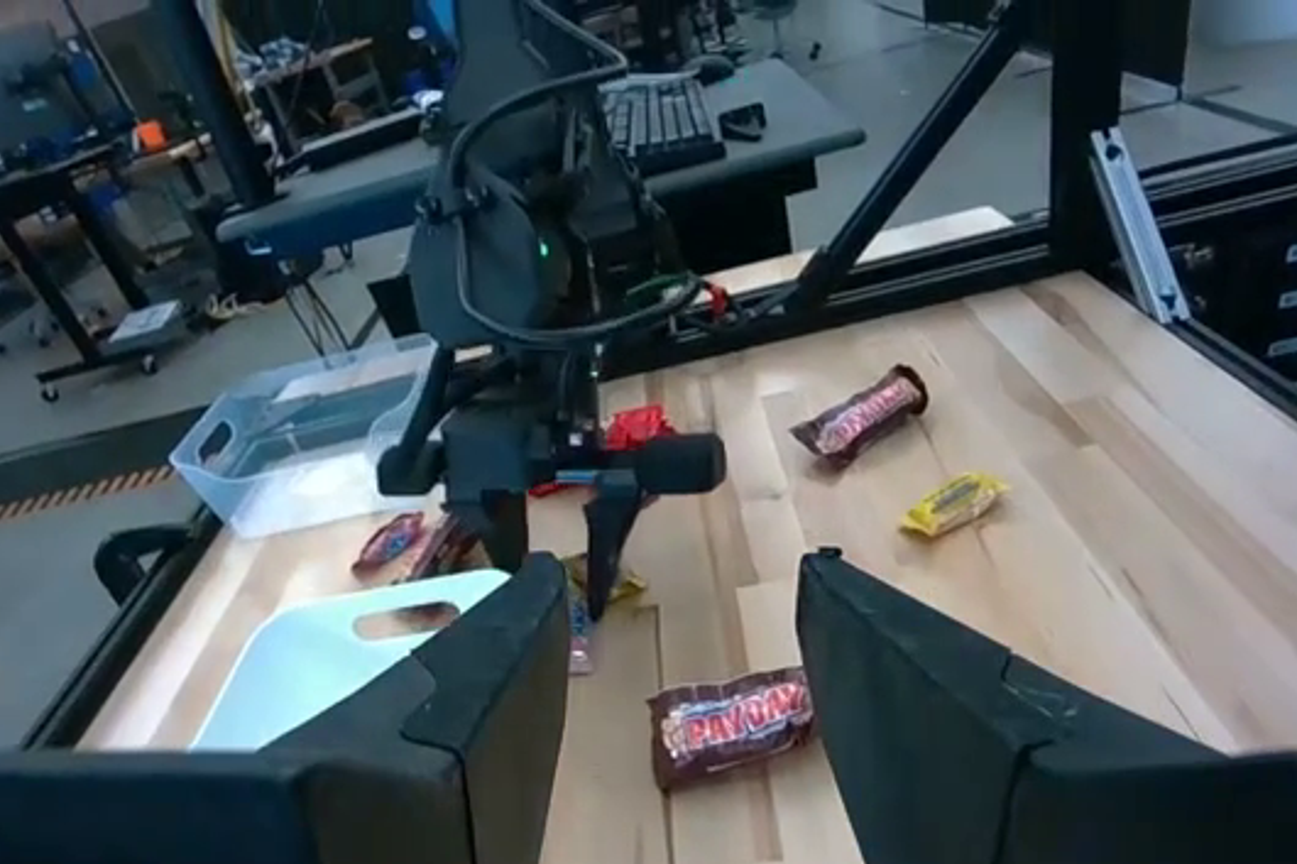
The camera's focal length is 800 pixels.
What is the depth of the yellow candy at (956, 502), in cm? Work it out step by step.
True span ≈ 5.9 cm
Edge pixels: (907, 527), (999, 481)
Span in pixels = √((999 − 907)² + (527 − 481)²) = 103 px
Distance = focal length × true span / span in pixels = 800 × 5.9 / 103 = 45.8 cm
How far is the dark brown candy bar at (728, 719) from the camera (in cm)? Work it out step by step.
True span ≈ 3.3 cm
Edge pixels: (721, 684), (738, 763)
Span in pixels = √((738 − 721)² + (763 − 684)²) = 81 px
Distance = focal length × true span / span in pixels = 800 × 3.3 / 81 = 32.6 cm
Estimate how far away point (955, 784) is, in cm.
6.6
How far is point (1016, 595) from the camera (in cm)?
38.2
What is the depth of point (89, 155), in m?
3.543
